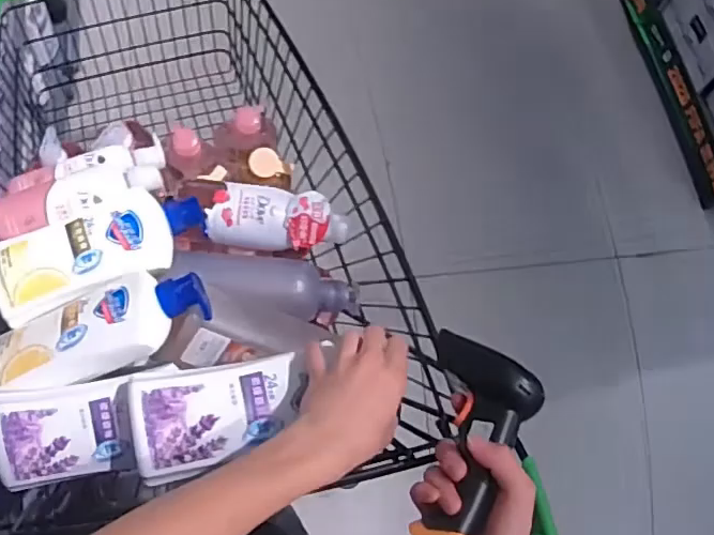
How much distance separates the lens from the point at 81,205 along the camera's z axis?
0.671 meters

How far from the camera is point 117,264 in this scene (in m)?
0.639

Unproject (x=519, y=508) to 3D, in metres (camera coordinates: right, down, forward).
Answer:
(0.124, 0.160, 0.429)

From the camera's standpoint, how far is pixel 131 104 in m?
1.026

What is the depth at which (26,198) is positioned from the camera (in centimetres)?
69.7

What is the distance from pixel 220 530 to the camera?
39.9 cm

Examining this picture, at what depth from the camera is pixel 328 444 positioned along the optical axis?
460mm

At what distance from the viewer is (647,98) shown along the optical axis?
5.924ft

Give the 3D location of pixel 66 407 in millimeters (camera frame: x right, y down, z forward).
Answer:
(-265, 132, 558)

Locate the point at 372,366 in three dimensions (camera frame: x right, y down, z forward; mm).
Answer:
(13, 75, 509)

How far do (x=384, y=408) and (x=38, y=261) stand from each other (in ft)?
1.307

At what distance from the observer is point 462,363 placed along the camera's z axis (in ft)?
1.676

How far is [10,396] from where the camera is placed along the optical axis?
54.9 centimetres
